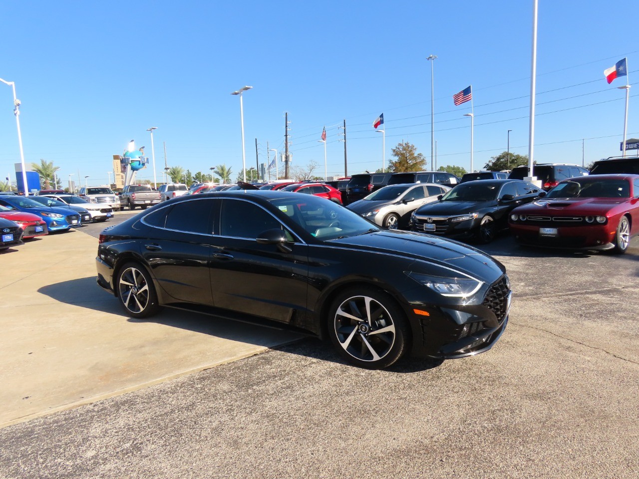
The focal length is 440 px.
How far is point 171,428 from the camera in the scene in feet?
9.64

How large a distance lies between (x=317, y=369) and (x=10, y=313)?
177 inches

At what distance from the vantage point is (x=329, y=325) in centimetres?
383

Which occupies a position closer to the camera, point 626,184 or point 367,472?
point 367,472

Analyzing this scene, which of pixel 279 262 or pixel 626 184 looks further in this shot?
pixel 626 184

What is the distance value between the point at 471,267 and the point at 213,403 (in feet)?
7.72

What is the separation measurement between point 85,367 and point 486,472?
3.41m

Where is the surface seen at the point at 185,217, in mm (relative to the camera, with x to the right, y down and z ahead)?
(-1519, -252, 4977)

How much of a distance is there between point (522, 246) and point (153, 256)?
306 inches

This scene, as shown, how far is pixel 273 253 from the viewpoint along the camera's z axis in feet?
13.5

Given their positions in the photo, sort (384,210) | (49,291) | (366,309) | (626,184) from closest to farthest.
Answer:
(366,309) < (49,291) < (626,184) < (384,210)

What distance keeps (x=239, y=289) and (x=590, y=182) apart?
8.43m

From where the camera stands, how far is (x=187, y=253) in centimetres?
471

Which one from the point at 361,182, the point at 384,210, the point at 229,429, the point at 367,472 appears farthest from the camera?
the point at 361,182

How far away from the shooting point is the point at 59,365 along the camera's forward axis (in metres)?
4.04

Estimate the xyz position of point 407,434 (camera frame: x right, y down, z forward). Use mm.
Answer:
(552, 1229, 2770)

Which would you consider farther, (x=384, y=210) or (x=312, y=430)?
(x=384, y=210)

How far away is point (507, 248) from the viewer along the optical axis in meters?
9.43

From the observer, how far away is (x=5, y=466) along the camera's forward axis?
8.54 ft

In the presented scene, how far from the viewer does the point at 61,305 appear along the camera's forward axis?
6066 millimetres

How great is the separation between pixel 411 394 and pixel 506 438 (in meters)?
0.74

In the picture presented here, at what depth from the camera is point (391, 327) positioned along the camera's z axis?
139 inches

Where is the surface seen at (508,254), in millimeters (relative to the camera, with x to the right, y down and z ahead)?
(3757, 303, 8734)
